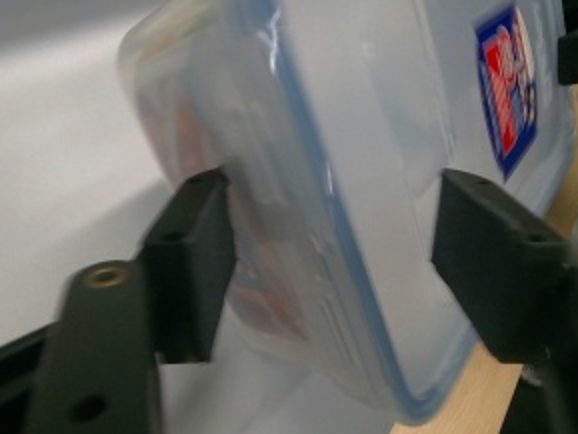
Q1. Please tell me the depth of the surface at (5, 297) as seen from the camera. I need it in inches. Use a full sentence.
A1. Looking through the camera, the surface at (5, 297) is about 5.3 in away.

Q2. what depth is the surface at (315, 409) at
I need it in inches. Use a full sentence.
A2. The surface at (315, 409) has a depth from the camera of 6.2 in.

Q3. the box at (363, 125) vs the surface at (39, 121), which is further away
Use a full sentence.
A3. When the box at (363, 125) and the surface at (39, 121) are compared by camera distance, the farther is the surface at (39, 121).

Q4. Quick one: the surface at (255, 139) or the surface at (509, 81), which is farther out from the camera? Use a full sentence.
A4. Measured from the camera, the farther of the surface at (509, 81) and the surface at (255, 139) is the surface at (509, 81).

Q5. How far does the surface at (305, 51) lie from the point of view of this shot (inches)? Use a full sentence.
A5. The camera depth at the surface at (305, 51) is 3.7 in.

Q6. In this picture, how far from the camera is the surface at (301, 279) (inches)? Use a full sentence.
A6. The range from the camera to the surface at (301, 279) is 4.3 in.

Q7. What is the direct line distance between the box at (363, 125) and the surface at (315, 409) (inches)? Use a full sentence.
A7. The straight-line distance between the box at (363, 125) and the surface at (315, 409) is 4.1 in.

